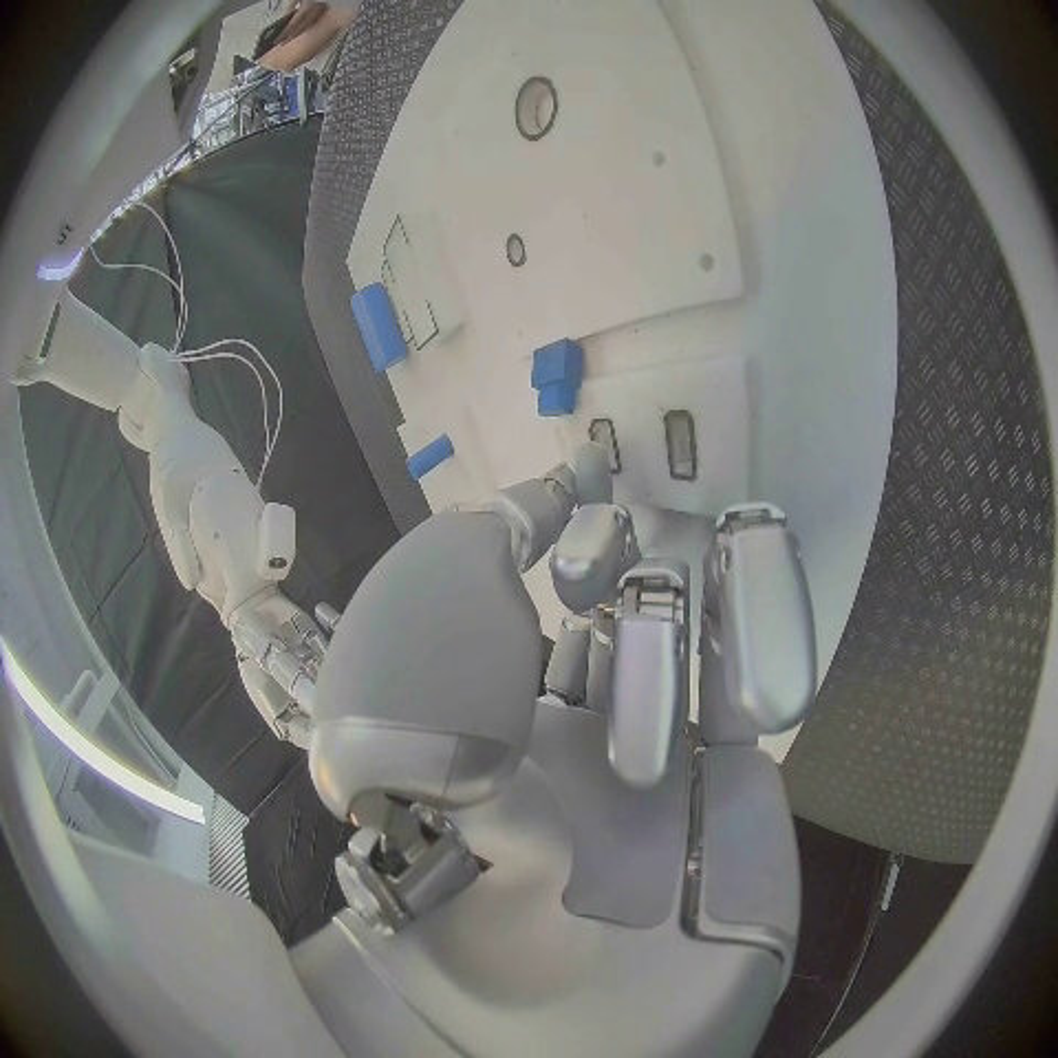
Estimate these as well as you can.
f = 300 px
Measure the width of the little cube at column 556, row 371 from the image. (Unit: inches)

0.9 inches.

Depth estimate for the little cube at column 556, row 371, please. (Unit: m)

0.124 metres.

